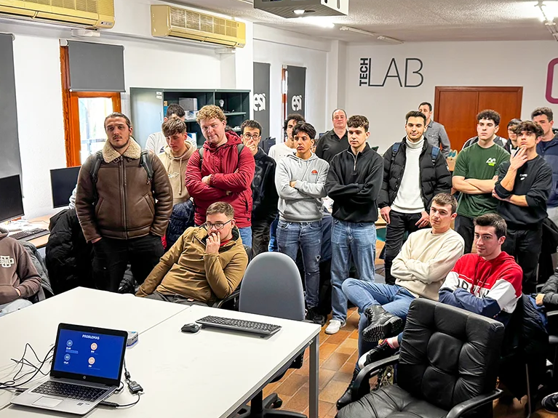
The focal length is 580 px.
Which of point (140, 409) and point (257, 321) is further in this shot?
point (257, 321)

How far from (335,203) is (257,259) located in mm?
1258

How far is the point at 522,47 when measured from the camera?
34.2 feet

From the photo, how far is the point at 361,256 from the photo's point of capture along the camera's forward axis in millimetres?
4464

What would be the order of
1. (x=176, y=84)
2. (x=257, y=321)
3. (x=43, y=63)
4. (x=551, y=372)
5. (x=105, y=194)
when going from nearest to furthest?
(x=257, y=321) → (x=551, y=372) → (x=105, y=194) → (x=43, y=63) → (x=176, y=84)

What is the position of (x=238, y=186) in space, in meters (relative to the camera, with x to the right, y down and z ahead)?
(-0.29, -0.17, 4.36)

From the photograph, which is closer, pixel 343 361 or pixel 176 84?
pixel 343 361

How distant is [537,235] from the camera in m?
4.32

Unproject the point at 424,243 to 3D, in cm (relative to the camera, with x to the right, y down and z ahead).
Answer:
(98, 23, 381)

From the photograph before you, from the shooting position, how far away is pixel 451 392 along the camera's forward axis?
2.61 meters

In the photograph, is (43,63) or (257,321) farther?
(43,63)

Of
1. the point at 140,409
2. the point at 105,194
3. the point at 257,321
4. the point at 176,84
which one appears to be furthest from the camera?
the point at 176,84

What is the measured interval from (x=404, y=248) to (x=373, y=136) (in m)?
8.53

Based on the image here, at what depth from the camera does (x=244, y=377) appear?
244cm

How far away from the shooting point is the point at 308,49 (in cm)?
1104

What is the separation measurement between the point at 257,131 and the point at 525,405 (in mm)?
3512

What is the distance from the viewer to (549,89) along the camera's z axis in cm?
1032

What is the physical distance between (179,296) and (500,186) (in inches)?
99.3

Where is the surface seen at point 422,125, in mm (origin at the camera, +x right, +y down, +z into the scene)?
(1187, -693, 4669)

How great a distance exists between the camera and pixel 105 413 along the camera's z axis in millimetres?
2224

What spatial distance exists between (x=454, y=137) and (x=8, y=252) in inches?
366

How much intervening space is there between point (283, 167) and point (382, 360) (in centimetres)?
208

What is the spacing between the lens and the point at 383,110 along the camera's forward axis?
11928 millimetres
